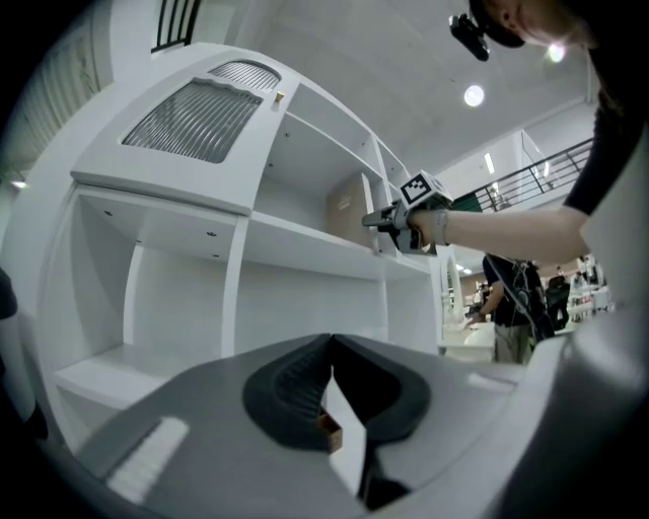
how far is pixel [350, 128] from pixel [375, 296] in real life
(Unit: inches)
Looks like 31.9 in.

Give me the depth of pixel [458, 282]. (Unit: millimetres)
Around 1596 mm.

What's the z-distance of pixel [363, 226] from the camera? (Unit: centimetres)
That's 38.8 cm.

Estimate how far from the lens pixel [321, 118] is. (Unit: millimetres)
Close to 528 mm.

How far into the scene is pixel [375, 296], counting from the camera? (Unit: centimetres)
It's roughly 71.7 cm from the lens.

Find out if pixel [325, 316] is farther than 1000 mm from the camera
Nope.

